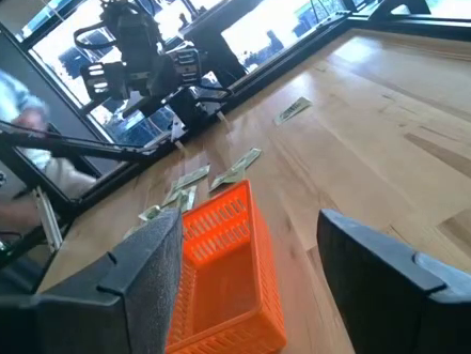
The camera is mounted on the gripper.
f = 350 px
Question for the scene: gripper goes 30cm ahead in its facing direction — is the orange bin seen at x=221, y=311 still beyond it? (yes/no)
No
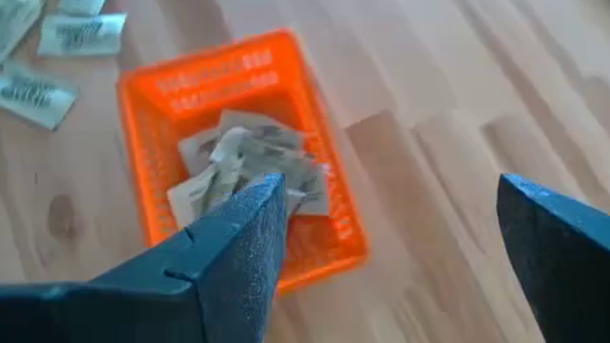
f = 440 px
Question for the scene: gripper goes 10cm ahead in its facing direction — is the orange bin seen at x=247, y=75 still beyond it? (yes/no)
Yes
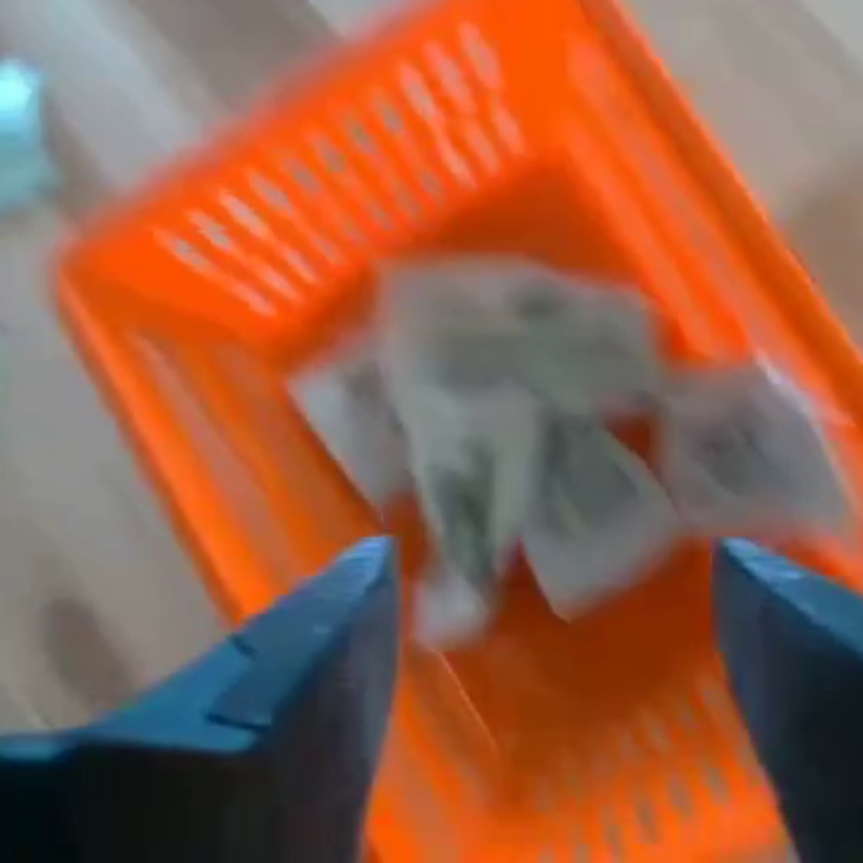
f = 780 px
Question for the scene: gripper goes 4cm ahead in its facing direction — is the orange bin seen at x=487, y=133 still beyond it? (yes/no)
Yes
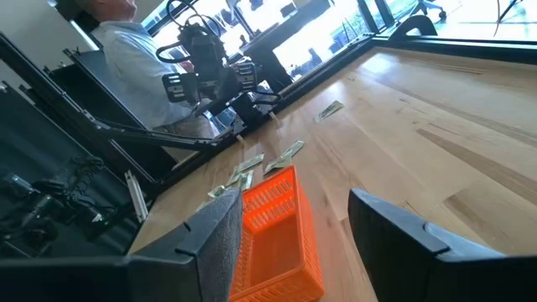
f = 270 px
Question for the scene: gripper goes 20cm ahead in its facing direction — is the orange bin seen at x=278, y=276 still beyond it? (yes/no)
No
